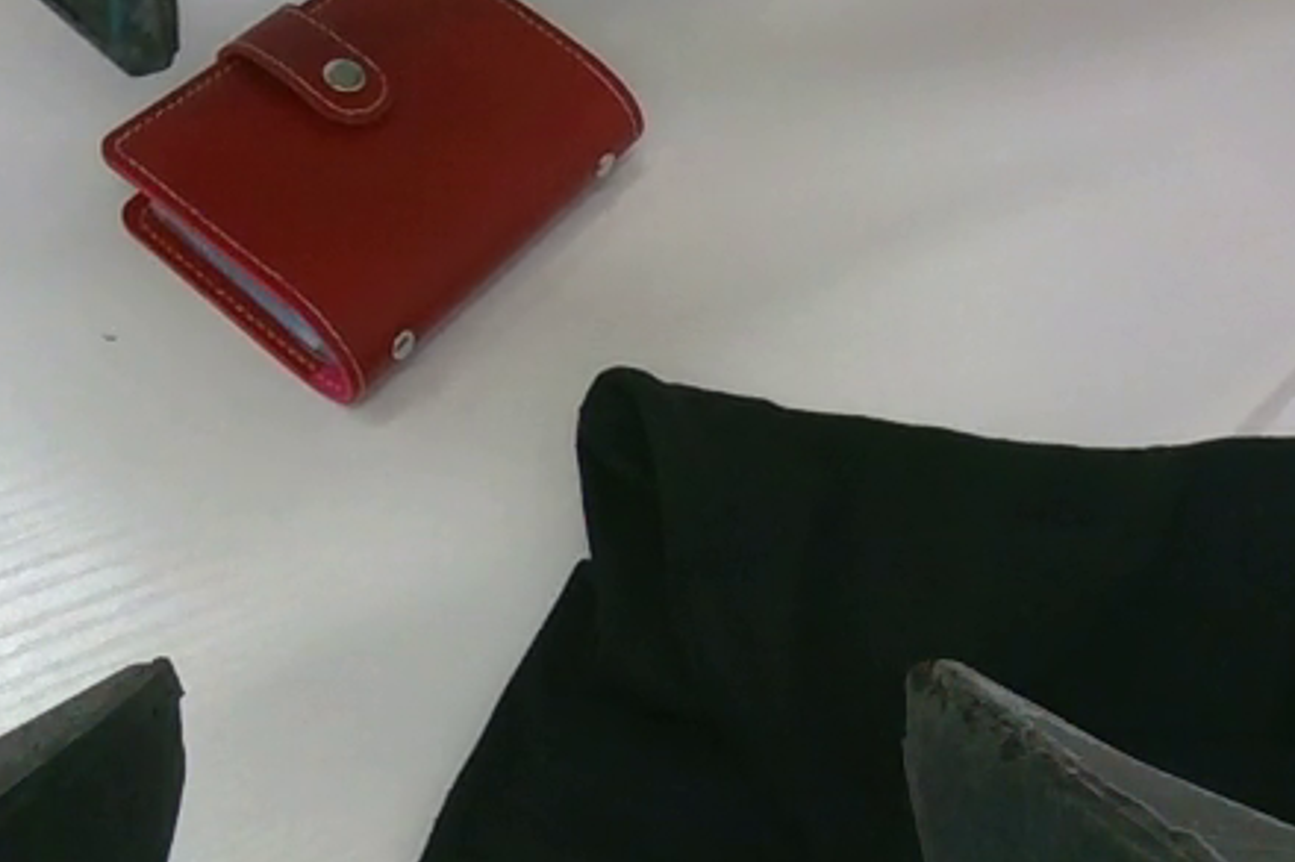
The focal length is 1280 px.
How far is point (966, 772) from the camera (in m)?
0.127
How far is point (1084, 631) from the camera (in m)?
0.267
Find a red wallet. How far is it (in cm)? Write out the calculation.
Location: (398, 125)
Endpoints: (257, 28), (487, 276)
Size in pixels = √((487 - 257)² + (276 - 28)²) = 338 px
True size ≈ 7.7 cm
Depth = focal length × true size / size in pixels = 1280 × 7.7 / 338 = 29.2 cm
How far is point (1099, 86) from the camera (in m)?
0.370
